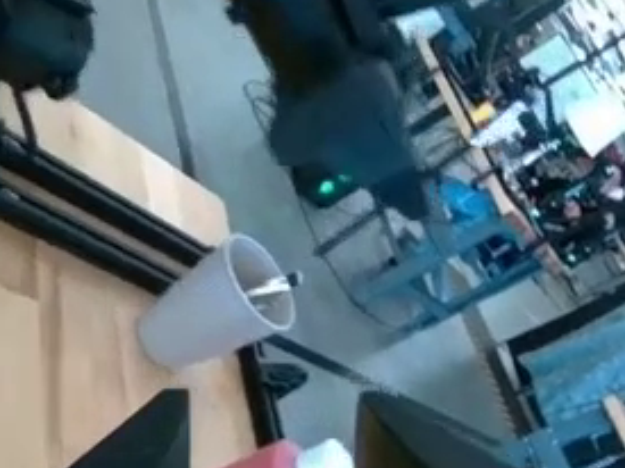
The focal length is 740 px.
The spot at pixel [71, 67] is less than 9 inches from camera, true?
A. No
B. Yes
A.
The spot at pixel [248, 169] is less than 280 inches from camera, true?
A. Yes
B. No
A.
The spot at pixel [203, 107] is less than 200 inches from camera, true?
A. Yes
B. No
A.
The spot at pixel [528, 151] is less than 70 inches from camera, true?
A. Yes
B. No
B.
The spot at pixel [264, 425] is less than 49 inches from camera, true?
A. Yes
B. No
A.
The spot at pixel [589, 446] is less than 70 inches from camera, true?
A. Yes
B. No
B.
